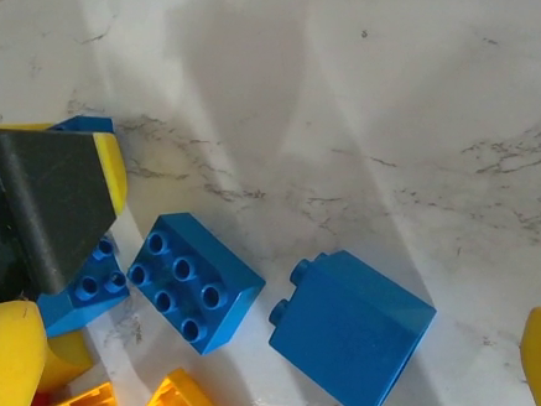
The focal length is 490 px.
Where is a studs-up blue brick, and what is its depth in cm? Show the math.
Location: (194, 282)
Opposite edges: (145, 239), (239, 323)
Apparent span = sqrt((239 - 145)**2 + (323 - 239)**2) = 126 px
Real span ~ 5.0 cm
Depth = focal length * real span / apparent span = 490 * 5.0 / 126 = 19.4 cm
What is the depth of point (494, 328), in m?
0.156
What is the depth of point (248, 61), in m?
0.204
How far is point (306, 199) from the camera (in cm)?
18.9
